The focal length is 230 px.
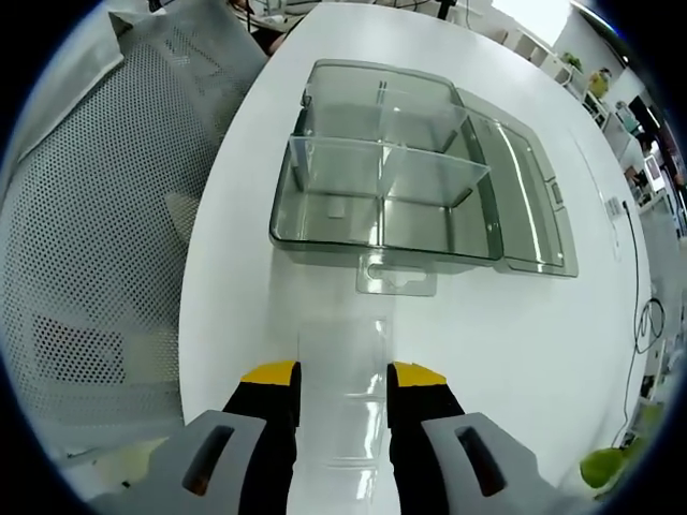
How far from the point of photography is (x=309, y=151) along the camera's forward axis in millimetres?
108

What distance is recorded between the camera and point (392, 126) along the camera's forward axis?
0.529ft

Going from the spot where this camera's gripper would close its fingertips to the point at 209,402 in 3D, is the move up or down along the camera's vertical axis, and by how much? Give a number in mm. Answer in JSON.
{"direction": "down", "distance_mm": 35}

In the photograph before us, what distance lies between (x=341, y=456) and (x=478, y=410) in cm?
10.3

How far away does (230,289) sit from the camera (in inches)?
5.24

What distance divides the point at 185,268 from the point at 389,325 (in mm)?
146

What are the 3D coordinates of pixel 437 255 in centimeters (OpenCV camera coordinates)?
(4.1, -0.3, 9.5)

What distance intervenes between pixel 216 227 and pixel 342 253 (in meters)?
0.103

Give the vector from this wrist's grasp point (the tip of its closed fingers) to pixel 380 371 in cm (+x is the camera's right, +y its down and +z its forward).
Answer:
(1.8, 0.5, 0.0)

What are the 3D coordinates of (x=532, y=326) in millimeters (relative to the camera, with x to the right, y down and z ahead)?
(157, 54, 135)

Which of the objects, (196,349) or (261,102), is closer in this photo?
(196,349)

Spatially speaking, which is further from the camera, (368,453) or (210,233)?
(210,233)

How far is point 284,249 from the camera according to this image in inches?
3.78

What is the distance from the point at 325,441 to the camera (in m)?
0.112

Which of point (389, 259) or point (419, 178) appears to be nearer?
point (389, 259)

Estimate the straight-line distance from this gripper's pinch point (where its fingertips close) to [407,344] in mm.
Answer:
37

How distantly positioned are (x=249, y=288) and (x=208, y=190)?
0.088 m

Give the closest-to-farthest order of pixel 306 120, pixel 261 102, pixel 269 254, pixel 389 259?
pixel 389 259, pixel 306 120, pixel 269 254, pixel 261 102

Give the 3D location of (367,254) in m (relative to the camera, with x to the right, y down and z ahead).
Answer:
(0.010, -0.003, 0.095)

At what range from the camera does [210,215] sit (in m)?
0.144

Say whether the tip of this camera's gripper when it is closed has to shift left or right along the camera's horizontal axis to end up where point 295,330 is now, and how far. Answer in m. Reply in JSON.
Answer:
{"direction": "left", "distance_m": 0.033}

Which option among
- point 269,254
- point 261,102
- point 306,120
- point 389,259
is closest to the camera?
point 389,259

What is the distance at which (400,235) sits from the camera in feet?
0.475

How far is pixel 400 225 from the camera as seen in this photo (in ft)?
0.480

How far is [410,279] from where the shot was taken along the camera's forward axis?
0.096 meters

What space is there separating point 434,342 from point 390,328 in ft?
0.104

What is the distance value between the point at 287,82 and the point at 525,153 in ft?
0.848
